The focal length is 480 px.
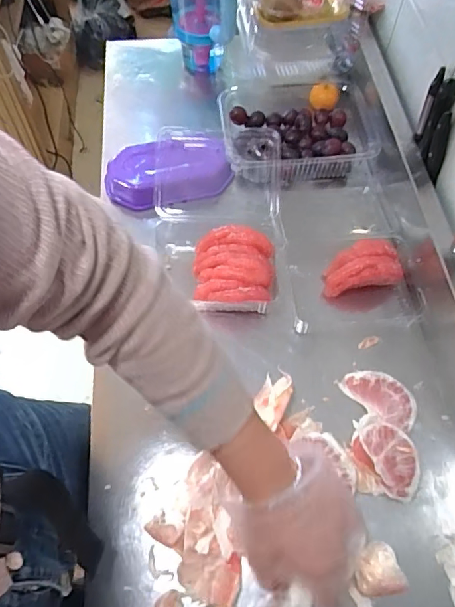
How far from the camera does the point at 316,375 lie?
593mm

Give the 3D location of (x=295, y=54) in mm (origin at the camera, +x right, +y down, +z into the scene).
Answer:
(111, -407, 790)

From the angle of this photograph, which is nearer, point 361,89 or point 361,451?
point 361,451

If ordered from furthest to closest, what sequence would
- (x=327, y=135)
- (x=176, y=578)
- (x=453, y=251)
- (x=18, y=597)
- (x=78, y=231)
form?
(x=327, y=135), (x=453, y=251), (x=176, y=578), (x=18, y=597), (x=78, y=231)

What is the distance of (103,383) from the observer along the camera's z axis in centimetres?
57.0

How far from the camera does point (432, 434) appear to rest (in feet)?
1.886

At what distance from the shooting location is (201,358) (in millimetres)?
371

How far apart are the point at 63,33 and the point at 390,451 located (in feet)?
5.879

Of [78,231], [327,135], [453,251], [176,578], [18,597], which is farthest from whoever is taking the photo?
[327,135]

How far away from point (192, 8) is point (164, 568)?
84.6cm

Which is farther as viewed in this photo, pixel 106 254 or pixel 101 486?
pixel 101 486

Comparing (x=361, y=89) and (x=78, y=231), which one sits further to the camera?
(x=361, y=89)

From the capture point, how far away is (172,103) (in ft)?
2.956

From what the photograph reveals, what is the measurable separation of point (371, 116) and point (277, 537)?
697mm

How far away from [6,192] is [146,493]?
0.384 m

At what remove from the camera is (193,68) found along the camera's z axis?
870mm

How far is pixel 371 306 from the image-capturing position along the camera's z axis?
0.651 meters

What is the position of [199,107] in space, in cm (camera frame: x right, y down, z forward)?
(-5.1, -36.1, 89.3)

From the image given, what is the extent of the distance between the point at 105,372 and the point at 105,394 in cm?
2.6

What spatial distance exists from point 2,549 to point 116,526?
19.9 cm

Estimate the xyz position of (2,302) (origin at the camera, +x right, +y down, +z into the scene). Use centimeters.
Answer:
(-12.3, -0.1, 26.5)

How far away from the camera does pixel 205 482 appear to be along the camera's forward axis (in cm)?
49.8

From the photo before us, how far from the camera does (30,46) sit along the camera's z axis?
169.2 cm
